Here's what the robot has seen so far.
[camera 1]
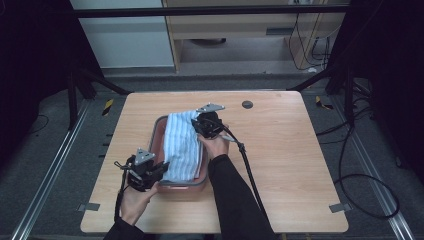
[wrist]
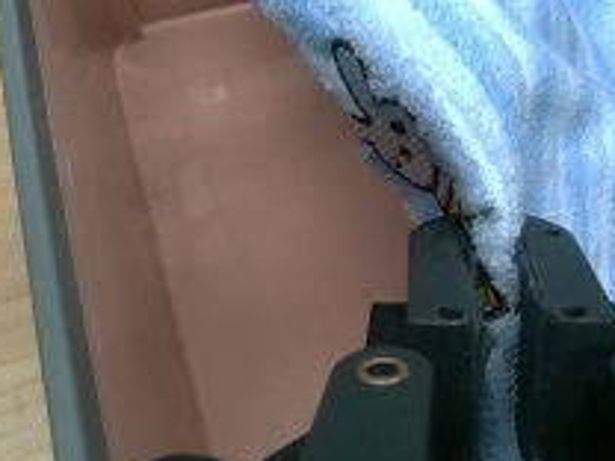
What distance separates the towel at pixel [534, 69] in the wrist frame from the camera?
roughly 11.0cm
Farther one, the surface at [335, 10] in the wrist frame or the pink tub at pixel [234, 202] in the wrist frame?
the pink tub at pixel [234, 202] in the wrist frame
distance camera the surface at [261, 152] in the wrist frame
roughly 24.3cm
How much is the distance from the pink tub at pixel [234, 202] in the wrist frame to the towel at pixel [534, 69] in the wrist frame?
roughly 13.9cm
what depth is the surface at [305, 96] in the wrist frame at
roughly 25.7cm
